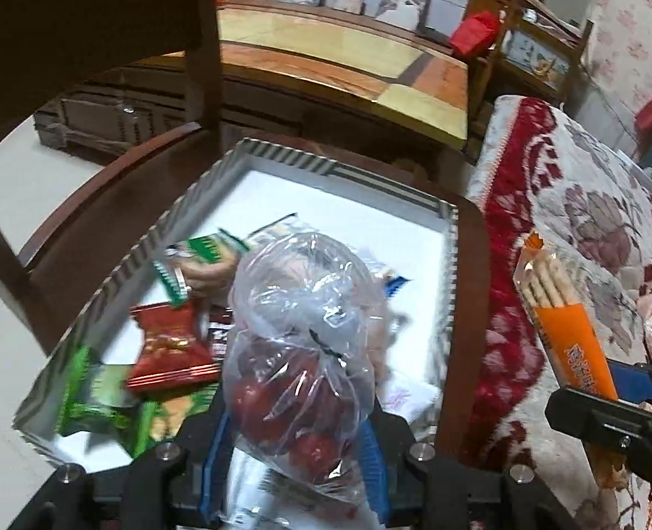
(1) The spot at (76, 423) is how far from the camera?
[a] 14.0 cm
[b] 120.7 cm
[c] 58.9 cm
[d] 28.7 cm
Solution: a
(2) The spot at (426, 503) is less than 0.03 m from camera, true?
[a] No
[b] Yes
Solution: a
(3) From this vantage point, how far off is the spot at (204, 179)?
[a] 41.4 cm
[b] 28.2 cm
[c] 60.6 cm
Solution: b
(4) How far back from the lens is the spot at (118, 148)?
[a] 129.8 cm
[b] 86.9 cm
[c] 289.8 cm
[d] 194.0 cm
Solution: b
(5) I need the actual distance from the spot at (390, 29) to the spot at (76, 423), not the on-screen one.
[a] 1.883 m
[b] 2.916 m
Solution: a
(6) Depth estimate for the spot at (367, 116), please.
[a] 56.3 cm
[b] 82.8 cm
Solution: a
